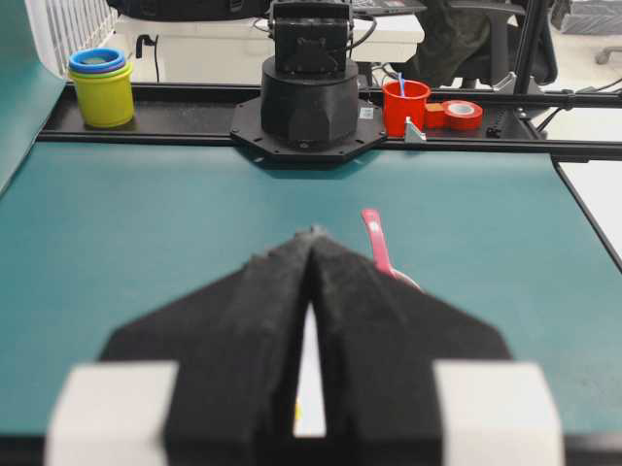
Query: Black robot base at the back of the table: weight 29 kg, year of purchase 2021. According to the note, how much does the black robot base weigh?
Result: 29 kg
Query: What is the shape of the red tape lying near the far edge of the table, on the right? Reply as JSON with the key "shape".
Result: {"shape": "ring"}
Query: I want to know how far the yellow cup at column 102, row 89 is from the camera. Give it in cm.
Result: 77.0 centimetres
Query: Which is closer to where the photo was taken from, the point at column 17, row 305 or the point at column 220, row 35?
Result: the point at column 17, row 305
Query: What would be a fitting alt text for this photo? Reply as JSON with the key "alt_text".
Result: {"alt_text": "A view past dark gripper fingers over a teal tabletop, with a black robot base and colourful cups along the far edge"}
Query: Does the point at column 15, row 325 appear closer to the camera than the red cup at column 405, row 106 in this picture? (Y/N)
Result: Y
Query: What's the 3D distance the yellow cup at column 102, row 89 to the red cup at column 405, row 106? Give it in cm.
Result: 38.4 centimetres
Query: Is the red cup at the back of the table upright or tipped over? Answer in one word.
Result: Upright
